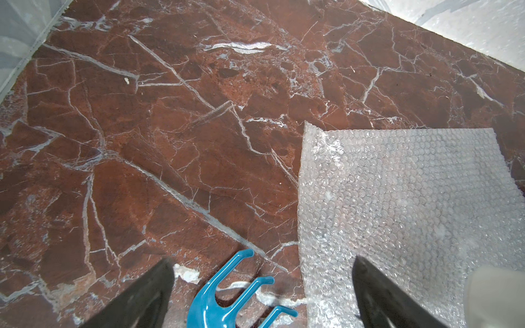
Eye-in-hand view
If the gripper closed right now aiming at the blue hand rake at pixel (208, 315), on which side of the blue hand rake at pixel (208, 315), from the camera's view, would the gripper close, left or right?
Right.
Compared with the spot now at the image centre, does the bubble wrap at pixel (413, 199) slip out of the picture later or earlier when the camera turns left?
Earlier.
